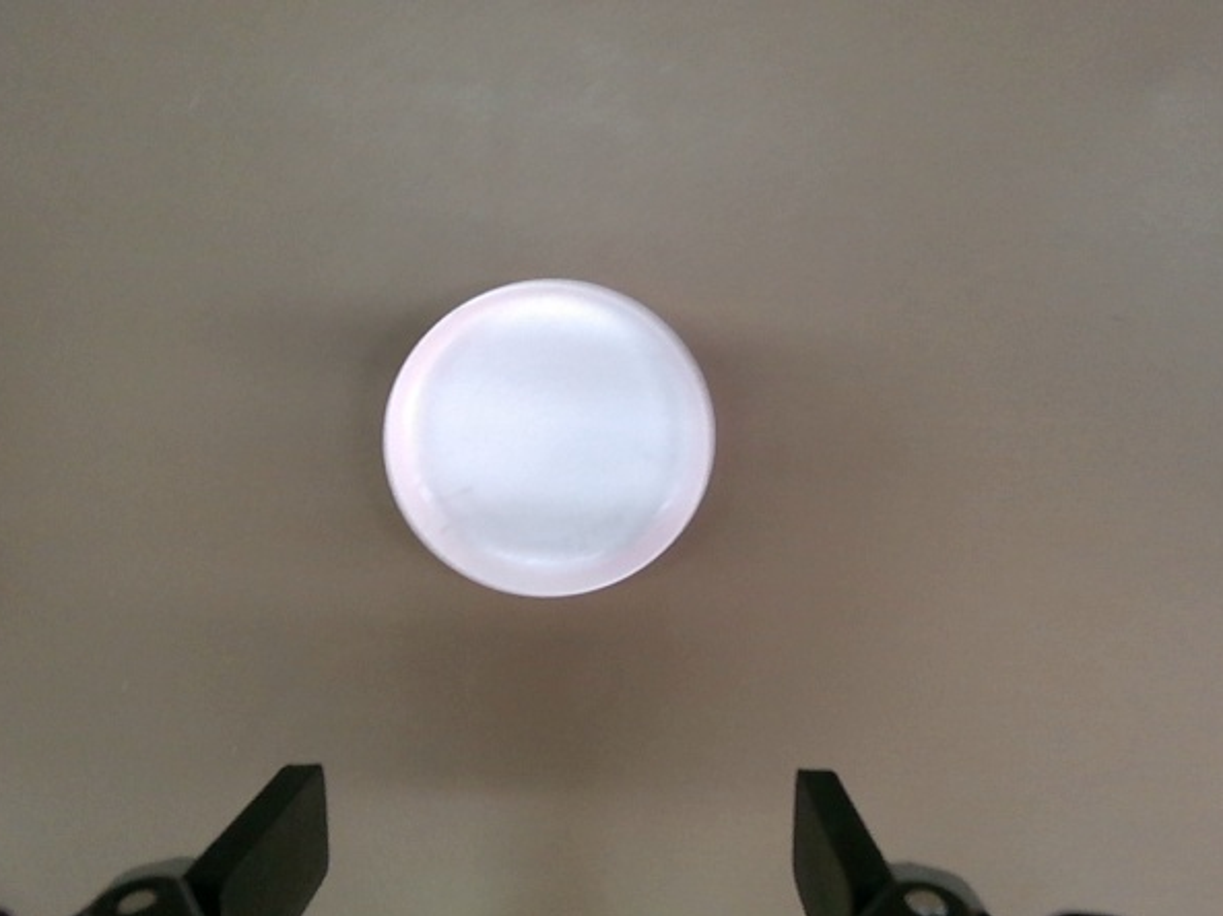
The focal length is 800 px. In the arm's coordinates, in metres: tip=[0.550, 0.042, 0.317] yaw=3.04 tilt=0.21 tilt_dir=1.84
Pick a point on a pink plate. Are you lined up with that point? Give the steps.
Pink plate: pixel (549, 438)
Going straight down, the gripper lands at: (553, 432)
Error right in the image ≈ -0.003 m
Error up in the image ≈ -0.003 m
Image right, in the arm's axes = (cos(yaw), sin(yaw)) = (cos(3.04), sin(3.04)) = (-0.995, 0.101)
Image up, in the arm's axes = (-sin(yaw), cos(yaw)) = (-0.101, -0.995)
Move = error right × image right + error up × image up = -0.003 × (-0.995, 0.101) + (-0.003) × (-0.101, -0.995) = (0.003, 0.003) m
New position = tip + move = (0.550, 0.042) + (0.003, 0.003) = (0.553, 0.045) m
Distance to move = √(0.003² + 0.003²) = 0.004 m
Lined up (within 0.02 m)? 0.004 < 0.02, so yes
